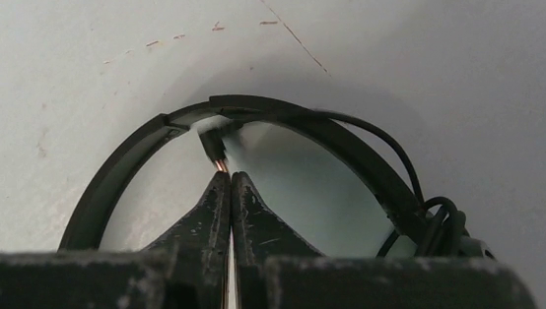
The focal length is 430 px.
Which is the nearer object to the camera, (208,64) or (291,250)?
(291,250)

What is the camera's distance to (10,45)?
0.164m

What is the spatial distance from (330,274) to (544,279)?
15.7 centimetres

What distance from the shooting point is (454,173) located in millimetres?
158

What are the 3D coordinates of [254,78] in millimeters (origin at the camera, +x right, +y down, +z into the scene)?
(-7, -29, 160)

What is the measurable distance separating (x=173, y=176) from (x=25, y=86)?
74 mm

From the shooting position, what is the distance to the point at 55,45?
16.3cm

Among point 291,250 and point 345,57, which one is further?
point 345,57

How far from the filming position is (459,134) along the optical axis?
15.7 cm

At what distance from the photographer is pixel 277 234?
0.298 ft

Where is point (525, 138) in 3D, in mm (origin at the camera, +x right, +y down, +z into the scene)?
(88, -6, 156)

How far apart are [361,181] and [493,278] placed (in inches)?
4.90

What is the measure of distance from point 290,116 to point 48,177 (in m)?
0.103

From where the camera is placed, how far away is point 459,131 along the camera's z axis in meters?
0.157

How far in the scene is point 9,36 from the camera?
6.45 inches

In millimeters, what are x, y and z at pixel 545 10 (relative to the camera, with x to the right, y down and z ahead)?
(94, -50, 152)

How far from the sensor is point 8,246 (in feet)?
0.560

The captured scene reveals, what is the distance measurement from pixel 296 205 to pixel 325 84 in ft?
0.152

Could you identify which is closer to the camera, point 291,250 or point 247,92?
point 291,250

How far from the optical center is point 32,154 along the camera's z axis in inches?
6.58
